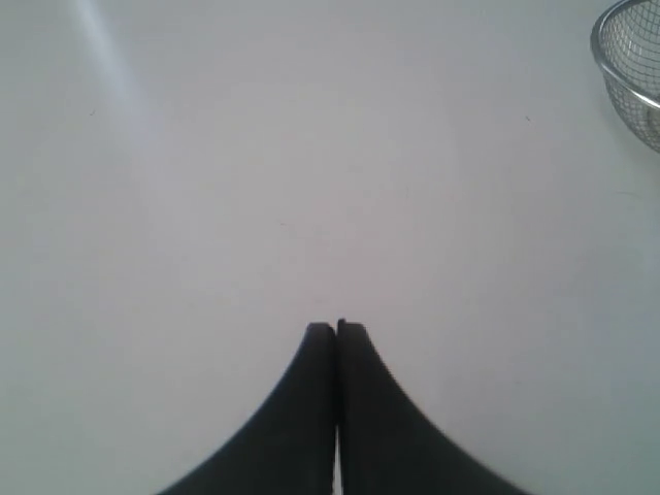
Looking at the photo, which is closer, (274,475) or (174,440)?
(274,475)

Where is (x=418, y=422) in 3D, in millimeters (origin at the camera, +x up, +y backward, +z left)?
(-30, -77, -14)

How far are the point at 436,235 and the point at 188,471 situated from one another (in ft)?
0.589

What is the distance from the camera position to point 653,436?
0.212 meters

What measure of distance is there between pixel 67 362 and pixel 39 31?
19.07 inches

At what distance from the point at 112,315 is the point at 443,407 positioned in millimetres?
182

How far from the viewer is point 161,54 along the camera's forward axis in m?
0.518

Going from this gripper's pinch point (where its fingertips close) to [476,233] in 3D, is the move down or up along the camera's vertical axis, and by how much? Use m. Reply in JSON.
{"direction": "up", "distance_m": 0.026}

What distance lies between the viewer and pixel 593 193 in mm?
317

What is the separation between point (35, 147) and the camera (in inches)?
16.16

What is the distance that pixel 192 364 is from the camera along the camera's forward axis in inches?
10.06

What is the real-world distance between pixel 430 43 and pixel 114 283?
352 millimetres

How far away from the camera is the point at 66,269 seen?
310 mm

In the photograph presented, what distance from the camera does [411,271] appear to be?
28.4cm

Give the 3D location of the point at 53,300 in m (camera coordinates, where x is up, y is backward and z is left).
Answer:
(-0.044, -0.294, 0.158)

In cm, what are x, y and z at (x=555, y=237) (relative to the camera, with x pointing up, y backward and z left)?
(-0.8, -29.3, -13.0)

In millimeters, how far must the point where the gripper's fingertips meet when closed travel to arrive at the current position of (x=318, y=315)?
150

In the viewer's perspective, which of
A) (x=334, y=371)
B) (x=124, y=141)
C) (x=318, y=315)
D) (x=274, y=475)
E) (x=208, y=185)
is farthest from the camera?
(x=124, y=141)

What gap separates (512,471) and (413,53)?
1.209ft

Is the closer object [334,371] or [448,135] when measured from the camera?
[334,371]

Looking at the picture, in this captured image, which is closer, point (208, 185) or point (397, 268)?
point (397, 268)

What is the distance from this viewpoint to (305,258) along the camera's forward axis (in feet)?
0.977

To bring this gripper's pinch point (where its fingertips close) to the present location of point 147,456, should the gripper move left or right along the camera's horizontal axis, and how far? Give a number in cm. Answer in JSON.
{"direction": "left", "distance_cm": 8.1}

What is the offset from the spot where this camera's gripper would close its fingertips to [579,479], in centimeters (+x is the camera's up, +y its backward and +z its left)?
(-6.9, -8.4, -9.8)

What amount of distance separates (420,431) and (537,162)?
306mm

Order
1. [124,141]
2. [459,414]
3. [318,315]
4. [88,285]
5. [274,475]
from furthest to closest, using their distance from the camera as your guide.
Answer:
1. [124,141]
2. [88,285]
3. [318,315]
4. [459,414]
5. [274,475]

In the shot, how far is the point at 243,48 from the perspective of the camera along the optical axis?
0.511 m
